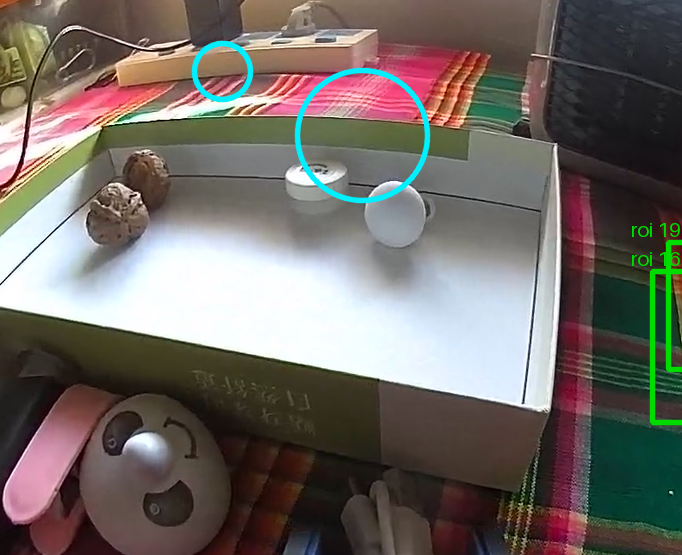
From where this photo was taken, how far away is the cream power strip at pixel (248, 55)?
Close to 44.4 cm.

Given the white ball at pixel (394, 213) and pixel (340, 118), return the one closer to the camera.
The white ball at pixel (394, 213).

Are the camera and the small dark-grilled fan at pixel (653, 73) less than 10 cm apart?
No

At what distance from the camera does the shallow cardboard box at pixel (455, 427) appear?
It's roughly 11.3 cm from the lens.

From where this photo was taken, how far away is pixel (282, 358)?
Somewhere near 11.8 cm.

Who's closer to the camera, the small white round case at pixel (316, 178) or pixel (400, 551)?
Closer: pixel (400, 551)

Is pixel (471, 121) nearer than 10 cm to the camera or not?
No

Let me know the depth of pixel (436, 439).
Maybe 11.9 cm.

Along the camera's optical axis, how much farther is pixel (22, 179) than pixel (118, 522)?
Pixel (22, 179) sits 21.7 cm further back.

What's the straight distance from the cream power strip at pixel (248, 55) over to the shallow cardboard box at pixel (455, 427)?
Around 42.0 cm.

